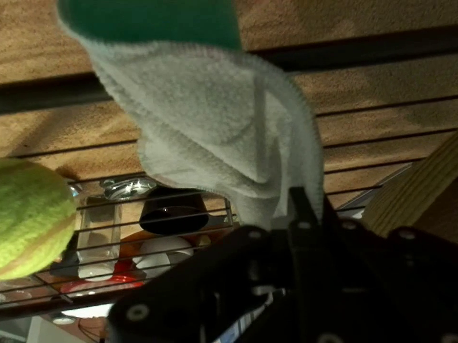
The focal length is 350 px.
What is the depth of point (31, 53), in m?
0.29
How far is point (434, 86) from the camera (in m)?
0.38
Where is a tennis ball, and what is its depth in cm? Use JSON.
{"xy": [4, 213], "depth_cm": 16.2}
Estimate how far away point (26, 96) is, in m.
0.16
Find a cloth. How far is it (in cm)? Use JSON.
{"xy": [216, 105], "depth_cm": 15.3}
